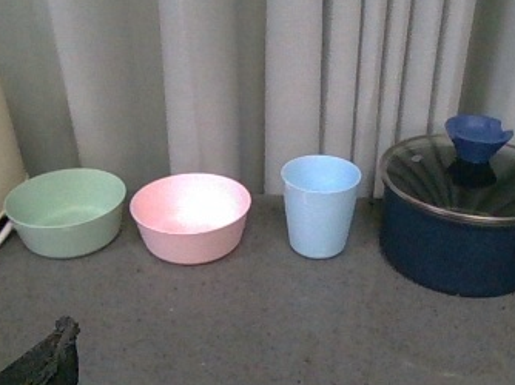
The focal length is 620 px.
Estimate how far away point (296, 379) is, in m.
0.46
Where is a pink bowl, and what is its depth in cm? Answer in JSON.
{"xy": [188, 214], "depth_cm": 64.3}
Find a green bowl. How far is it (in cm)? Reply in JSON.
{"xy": [65, 211], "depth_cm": 65.3}
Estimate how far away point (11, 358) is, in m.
0.48
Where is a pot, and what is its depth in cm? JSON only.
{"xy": [472, 204], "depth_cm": 51.8}
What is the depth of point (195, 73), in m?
0.62
